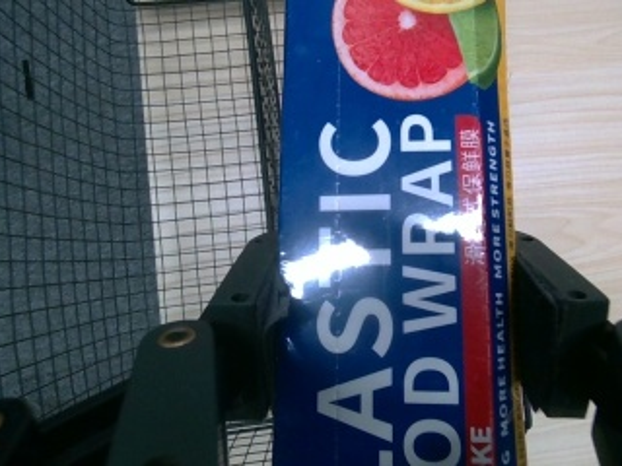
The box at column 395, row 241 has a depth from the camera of 3.2 in.
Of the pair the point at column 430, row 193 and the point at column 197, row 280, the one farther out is the point at column 197, row 280.
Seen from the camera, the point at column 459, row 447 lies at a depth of 2.9 in.
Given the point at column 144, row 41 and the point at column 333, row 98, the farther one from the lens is the point at column 144, row 41.
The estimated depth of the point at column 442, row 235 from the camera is 3.2 in.
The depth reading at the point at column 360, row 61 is 3.5 in.
